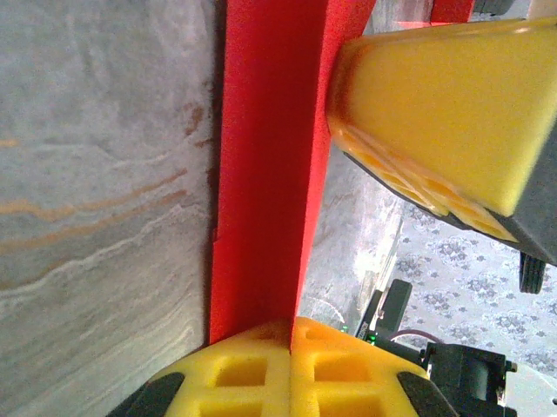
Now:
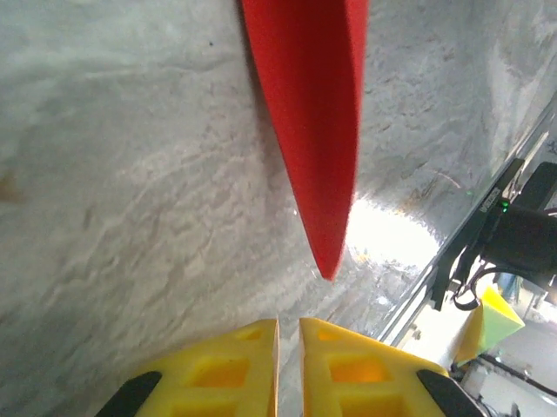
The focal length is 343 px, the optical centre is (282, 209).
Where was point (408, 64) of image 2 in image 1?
hidden
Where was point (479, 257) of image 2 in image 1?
hidden
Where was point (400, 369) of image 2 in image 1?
on the gripper
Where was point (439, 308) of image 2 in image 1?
out of view
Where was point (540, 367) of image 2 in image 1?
out of view
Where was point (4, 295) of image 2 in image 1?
out of view
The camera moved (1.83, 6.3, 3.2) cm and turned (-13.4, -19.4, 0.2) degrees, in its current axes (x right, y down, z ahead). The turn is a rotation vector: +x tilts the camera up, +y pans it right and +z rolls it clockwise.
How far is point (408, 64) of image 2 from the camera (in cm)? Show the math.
Same point in image 1: hidden, so can't triangulate
Estimated depth ≈ 11.6 cm
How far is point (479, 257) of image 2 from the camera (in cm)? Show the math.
Same point in image 1: hidden, so can't triangulate
Estimated depth ≈ 32.2 cm
